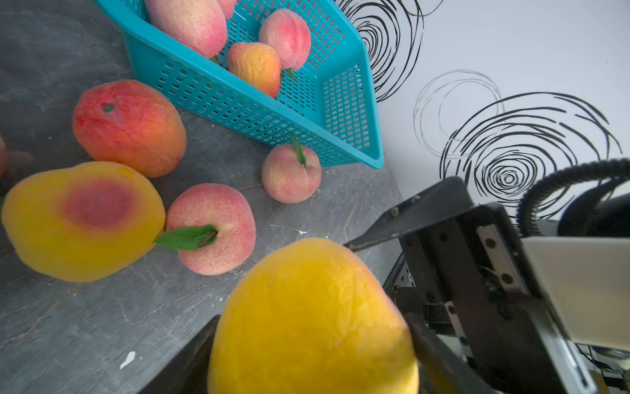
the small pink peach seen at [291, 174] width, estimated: 76 mm
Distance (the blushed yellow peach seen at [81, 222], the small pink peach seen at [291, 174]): 177 mm
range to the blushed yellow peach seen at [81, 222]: 126 mm
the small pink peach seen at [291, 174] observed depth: 261 mm
